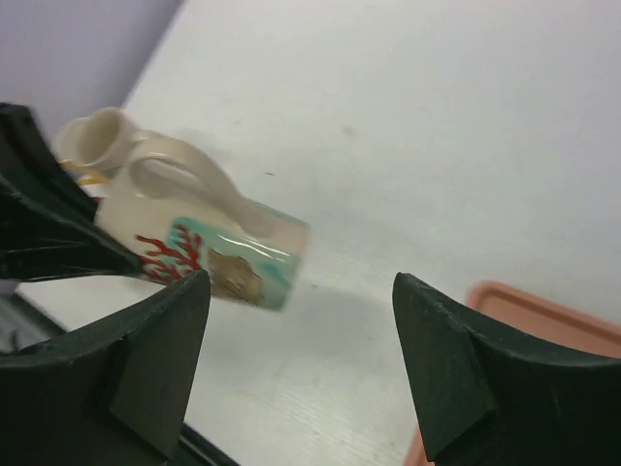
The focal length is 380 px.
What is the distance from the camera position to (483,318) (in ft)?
0.32

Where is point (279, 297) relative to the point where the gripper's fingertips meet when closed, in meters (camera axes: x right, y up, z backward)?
(-0.017, -0.027, -0.119)

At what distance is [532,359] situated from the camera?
64 millimetres

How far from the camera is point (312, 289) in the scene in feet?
1.55

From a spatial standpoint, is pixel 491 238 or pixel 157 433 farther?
pixel 491 238

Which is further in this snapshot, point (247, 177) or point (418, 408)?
point (247, 177)

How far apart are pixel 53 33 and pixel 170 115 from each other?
0.756ft

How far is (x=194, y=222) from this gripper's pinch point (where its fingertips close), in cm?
13.1

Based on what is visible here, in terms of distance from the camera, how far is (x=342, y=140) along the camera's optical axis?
533mm

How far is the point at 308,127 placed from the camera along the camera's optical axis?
56.3 centimetres

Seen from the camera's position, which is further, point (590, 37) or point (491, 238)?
point (590, 37)

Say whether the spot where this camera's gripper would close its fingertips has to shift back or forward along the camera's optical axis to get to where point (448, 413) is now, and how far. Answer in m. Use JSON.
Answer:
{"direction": "back", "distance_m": 0.056}

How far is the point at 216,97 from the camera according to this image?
657mm

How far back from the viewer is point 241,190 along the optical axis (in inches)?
22.36

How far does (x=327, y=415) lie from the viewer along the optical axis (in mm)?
418

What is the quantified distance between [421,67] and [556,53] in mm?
161

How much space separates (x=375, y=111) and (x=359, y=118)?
24 millimetres

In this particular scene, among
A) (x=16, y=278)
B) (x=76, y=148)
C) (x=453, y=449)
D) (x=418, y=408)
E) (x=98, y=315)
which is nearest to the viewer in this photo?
(x=453, y=449)

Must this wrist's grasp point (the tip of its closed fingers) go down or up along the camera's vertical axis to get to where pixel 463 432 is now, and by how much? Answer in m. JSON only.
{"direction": "down", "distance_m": 0.026}

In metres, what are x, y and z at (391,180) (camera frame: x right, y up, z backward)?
(0.105, 0.065, -0.485)

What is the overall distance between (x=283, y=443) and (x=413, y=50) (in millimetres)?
537

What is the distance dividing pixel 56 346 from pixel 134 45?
2.812ft

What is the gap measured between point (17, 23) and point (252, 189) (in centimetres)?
47.0

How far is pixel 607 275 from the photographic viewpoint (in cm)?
36.7

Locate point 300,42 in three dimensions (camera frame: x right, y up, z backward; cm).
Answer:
(-1.4, 31.3, -62.9)

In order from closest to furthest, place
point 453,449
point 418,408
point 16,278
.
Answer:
point 453,449, point 418,408, point 16,278

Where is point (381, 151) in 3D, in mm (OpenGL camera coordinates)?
(97, 105, -504)
